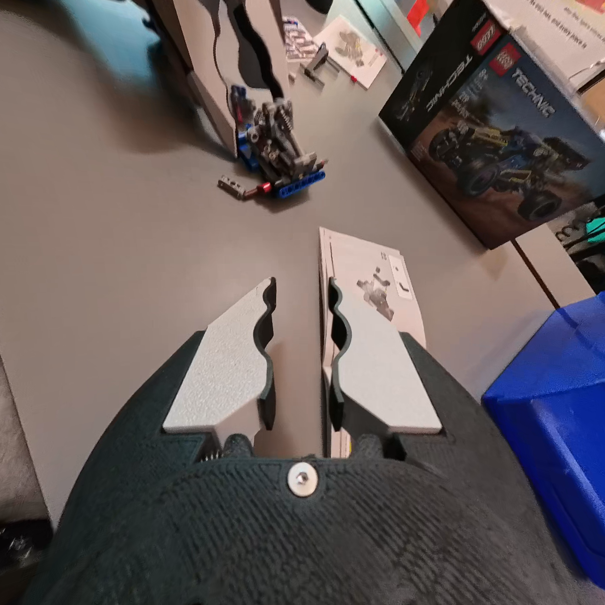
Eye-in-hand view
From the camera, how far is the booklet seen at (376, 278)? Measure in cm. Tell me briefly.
The camera is 26.3 cm from the booklet seen at (376, 278).
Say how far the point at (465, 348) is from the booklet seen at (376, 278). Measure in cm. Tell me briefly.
It's about 12.9 cm.
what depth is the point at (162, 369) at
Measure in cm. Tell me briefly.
About 7.9 cm.
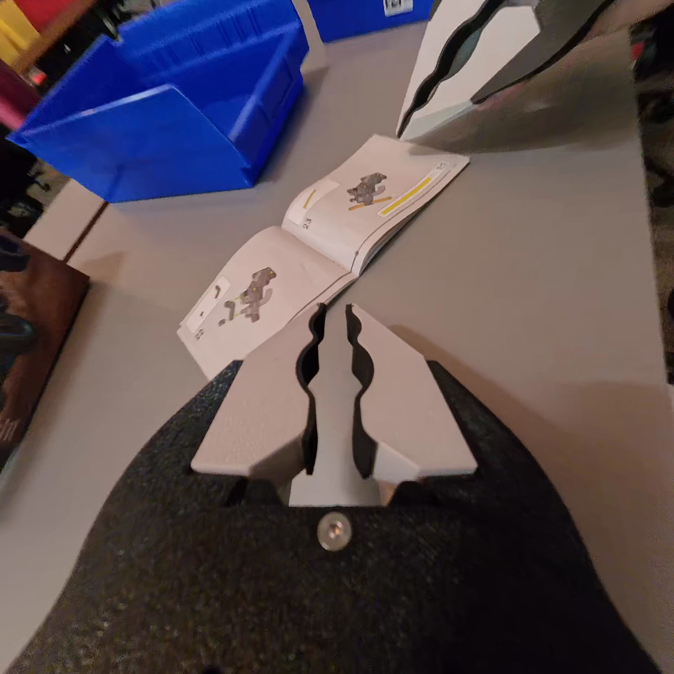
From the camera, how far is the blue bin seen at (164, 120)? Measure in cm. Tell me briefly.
The camera is 25.0 cm from the blue bin seen at (164, 120).
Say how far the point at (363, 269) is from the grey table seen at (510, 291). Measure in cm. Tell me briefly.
It's about 10.0 cm.
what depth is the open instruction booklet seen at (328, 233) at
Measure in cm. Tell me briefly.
About 23.7 cm.
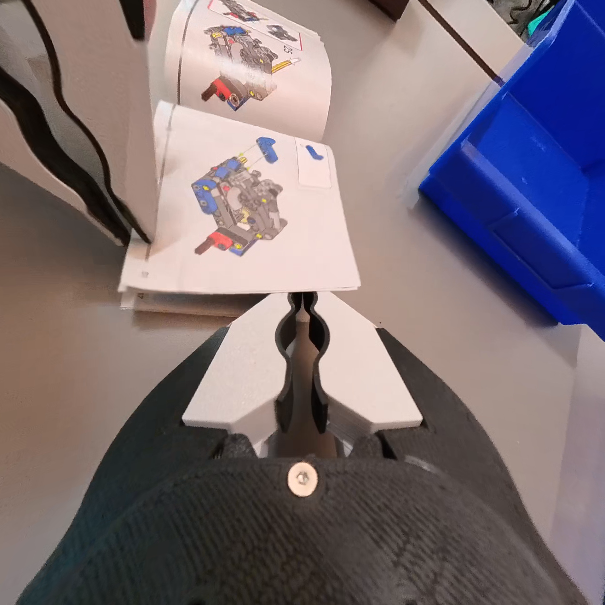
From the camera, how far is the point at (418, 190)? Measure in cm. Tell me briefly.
The camera is 22.0 cm from the point at (418, 190).
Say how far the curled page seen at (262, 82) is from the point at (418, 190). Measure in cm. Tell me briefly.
It's about 14.6 cm.
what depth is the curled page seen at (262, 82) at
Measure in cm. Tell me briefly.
About 15.4 cm.
